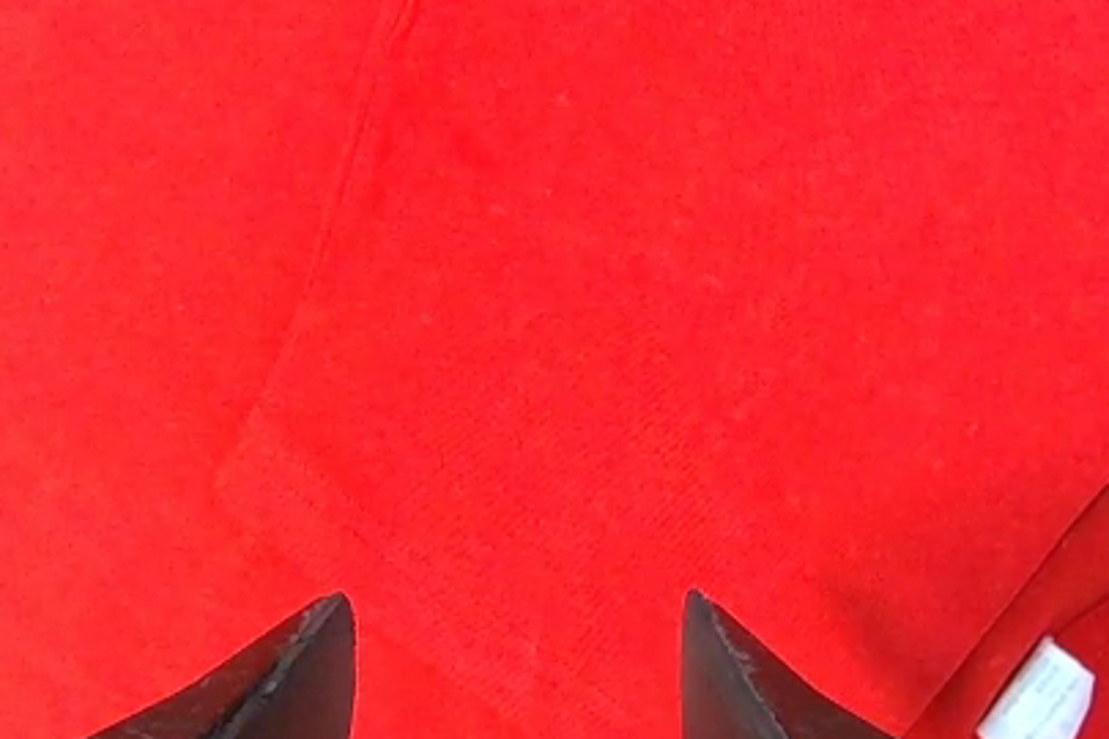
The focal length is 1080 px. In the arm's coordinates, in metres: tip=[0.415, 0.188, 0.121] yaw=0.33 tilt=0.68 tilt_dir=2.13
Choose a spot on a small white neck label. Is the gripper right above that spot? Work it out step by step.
Small white neck label: pixel (1036, 715)
Going straight down, the gripper lands at: (611, 477)
Gap right in the image ≈ 0.094 m
Gap up in the image ≈ -0.047 m
Image right, in the arm's axes = (cos(yaw), sin(yaw)) = (cos(0.33), sin(0.33)) = (0.946, 0.324)
Image up, in the arm's axes = (-sin(yaw), cos(yaw)) = (-0.324, 0.946)
Move = gap right * image right + gap up * image up = 0.094 * (0.946, 0.324) + (-0.047) * (-0.324, 0.946) = (0.104, -0.014) m
Goal = tip + move = (0.415, 0.188) + (0.104, -0.014) = (0.519, 0.174) m
Length of the move = sqrt(0.104^2 + (-0.014)^2) = 0.105 m
Lined up (within 0.02 m)? 0.105 >= 0.02, so no
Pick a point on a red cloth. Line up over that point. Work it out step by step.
Red cloth: pixel (787, 228)
Going straight down, the gripper lands at: (611, 477)
Gap right in the image ≈ 0.037 m
Gap up in the image ≈ 0.055 m
Image right, in the arm's axes = (cos(yaw), sin(yaw)) = (cos(0.33), sin(0.33)) = (0.946, 0.324)
Image up, in the arm's axes = (-sin(yaw), cos(yaw)) = (-0.324, 0.946)
Move = gap right * image right + gap up * image up = 0.037 * (0.946, 0.324) + 0.055 * (-0.324, 0.946) = (0.017, 0.064) m
Goal = tip + move = (0.415, 0.188) + (0.017, 0.064) = (0.432, 0.252) m
Length of the move = sqrt(0.017^2 + 0.064^2) = 0.066 m
Lined up before the move (within 0.02 m)? 0.066 >= 0.02, so no
